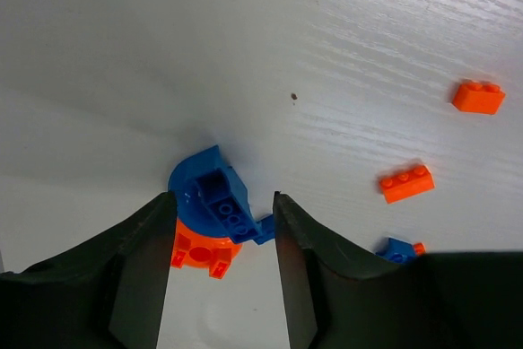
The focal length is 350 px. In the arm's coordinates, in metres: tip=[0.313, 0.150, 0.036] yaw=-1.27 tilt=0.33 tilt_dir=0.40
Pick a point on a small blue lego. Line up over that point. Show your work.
Small blue lego: pixel (211, 191)
Where the gripper would land: (225, 177)
Offset right in the image: about -0.007 m
Offset up in the image: about -0.006 m
Image right, in the arm's axes = (cos(yaw), sin(yaw)) = (cos(-1.27), sin(-1.27)) = (0.296, -0.955)
Image up, in the arm's axes = (-sin(yaw), cos(yaw)) = (0.955, 0.296)
Move = offset right * image right + offset up * image up = -0.007 * (0.296, -0.955) + (-0.006) * (0.955, 0.296) = (-0.008, 0.005) m
Target = tip + move = (0.313, 0.150) + (-0.008, 0.005) = (0.305, 0.155) m
Length of the move = sqrt((-0.008)^2 + 0.005^2) = 0.009 m
Lined up before moving (within 0.02 m)? 0.009 < 0.02, so yes
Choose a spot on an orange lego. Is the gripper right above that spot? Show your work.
Orange lego: pixel (475, 97)
Where the gripper would land: (225, 177)
Offset right in the image: about 0.105 m
Offset up in the image: about 0.038 m
Image right, in the arm's axes = (cos(yaw), sin(yaw)) = (cos(-1.27), sin(-1.27)) = (0.296, -0.955)
Image up, in the arm's axes = (-sin(yaw), cos(yaw)) = (0.955, 0.296)
Move = offset right * image right + offset up * image up = 0.105 * (0.296, -0.955) + 0.038 * (0.955, 0.296) = (0.067, -0.089) m
Target = tip + move = (0.313, 0.150) + (0.067, -0.089) = (0.380, 0.061) m
Length of the move = sqrt(0.067^2 + (-0.089)^2) = 0.111 m
Lined up (within 0.02 m)? 0.111 >= 0.02, so no
